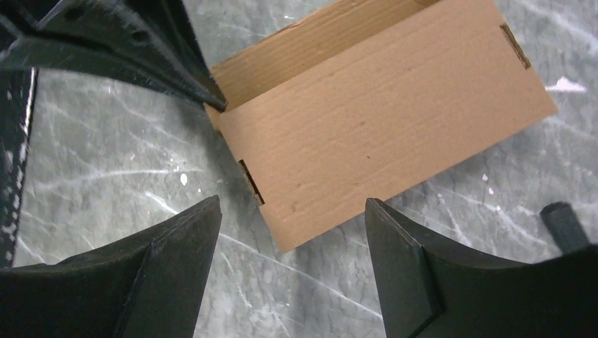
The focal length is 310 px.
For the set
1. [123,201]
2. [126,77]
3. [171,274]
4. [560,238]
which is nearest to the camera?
[171,274]

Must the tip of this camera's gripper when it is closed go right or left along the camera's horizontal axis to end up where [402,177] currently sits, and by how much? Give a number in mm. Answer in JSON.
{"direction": "right", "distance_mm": 62}

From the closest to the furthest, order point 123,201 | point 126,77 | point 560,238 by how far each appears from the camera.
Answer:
point 126,77
point 560,238
point 123,201

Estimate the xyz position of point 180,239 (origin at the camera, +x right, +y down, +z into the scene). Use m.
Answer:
(-0.041, 0.024, 0.101)

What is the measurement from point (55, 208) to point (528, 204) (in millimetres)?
364

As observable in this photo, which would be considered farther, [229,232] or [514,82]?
[229,232]

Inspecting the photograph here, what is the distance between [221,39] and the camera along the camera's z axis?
0.803 ft

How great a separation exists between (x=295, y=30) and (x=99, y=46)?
126mm

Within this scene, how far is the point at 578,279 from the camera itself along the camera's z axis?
0.124 feet

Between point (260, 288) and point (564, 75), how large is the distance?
27.7 centimetres

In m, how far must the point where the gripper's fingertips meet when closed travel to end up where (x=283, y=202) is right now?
0.031

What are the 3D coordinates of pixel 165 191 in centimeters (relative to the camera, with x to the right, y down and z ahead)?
(-10.9, 1.9, 23.9)

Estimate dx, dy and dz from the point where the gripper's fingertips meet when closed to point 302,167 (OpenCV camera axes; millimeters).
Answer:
(4, -19, 32)

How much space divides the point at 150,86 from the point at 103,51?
3.5cm

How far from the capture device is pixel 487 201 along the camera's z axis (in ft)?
0.731

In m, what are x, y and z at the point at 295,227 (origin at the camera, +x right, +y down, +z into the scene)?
(-0.005, 0.035, 0.178)

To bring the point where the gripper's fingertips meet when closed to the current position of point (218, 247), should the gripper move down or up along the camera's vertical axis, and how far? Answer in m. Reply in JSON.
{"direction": "down", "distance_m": 0.042}

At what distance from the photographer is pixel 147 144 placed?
242mm

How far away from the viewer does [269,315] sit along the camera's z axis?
8.93 inches

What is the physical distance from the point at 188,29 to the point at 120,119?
0.102 m

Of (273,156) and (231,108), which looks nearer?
(273,156)

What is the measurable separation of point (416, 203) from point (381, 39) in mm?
118

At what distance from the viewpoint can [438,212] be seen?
0.736 ft

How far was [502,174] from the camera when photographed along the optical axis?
22.3 centimetres

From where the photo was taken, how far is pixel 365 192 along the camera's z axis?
0.178m

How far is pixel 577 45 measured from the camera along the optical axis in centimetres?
22.6
